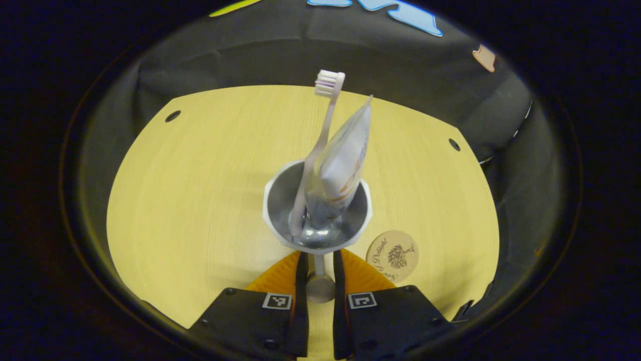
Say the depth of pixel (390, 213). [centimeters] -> 24.7 cm.
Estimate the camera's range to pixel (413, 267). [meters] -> 0.203 m.
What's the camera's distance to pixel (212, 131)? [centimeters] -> 27.2 cm.
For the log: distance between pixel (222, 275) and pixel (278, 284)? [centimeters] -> 14.7 cm.
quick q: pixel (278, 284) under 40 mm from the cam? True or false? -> False.
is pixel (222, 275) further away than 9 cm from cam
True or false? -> True.
